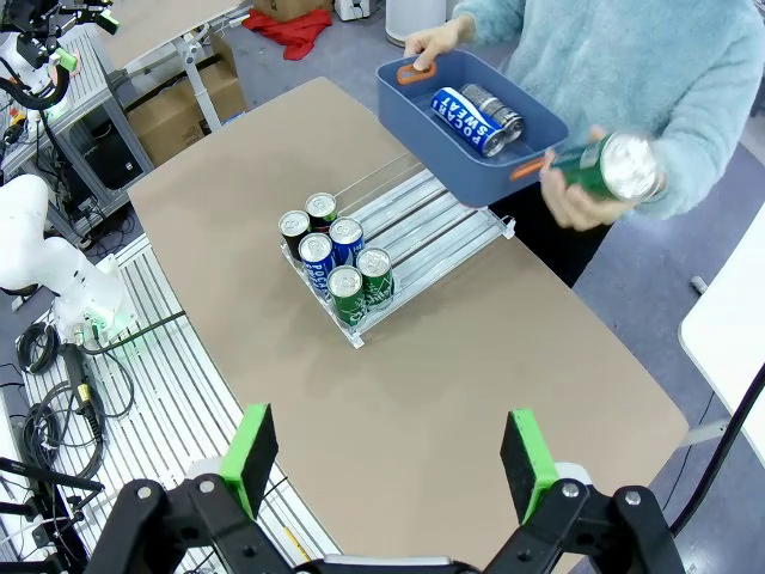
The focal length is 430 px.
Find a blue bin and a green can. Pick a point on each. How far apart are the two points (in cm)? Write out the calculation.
Blue bin: pixel (479, 179), depth ≈ 56.7 cm
Green can: pixel (347, 284), depth ≈ 61.8 cm
Difference in the image plane ≈ 23.3 cm
Depth difference = 61.8 − 56.7 = 5.1 cm
Distance = √(difference in the image plane² + depth difference²) = √(23.3² + 5.1²) = 23.9 cm
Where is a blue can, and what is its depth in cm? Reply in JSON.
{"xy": [479, 130], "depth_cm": 61.6}
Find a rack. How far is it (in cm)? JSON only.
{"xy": [410, 218], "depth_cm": 82.6}
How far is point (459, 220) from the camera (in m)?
0.820
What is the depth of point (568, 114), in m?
0.629
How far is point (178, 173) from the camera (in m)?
0.919
